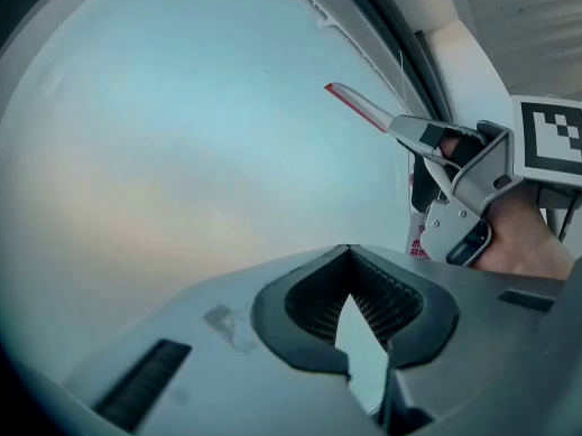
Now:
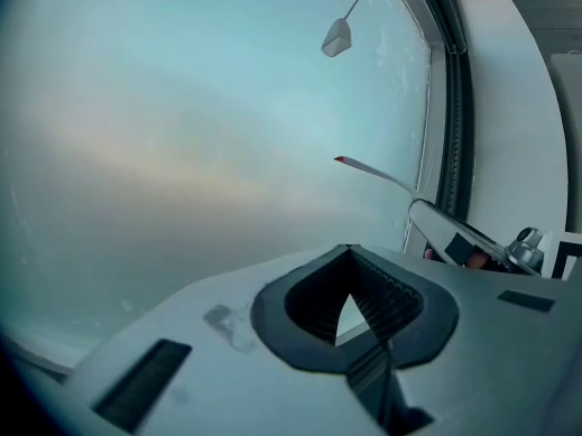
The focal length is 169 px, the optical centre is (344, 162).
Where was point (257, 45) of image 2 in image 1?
hidden
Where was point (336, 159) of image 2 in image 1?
hidden
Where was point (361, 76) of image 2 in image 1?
[389, 226]
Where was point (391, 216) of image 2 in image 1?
hidden
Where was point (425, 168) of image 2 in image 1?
hidden
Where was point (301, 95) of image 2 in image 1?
hidden
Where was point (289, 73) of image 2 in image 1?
hidden
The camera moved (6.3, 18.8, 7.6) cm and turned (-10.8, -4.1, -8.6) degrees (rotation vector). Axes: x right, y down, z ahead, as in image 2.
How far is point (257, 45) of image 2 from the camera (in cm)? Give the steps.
Match in image 1: hidden, so can't triangulate
Estimated depth ≈ 11.9 cm
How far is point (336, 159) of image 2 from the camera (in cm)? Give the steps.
Match in image 1: hidden, so can't triangulate
Estimated depth ≈ 19.3 cm
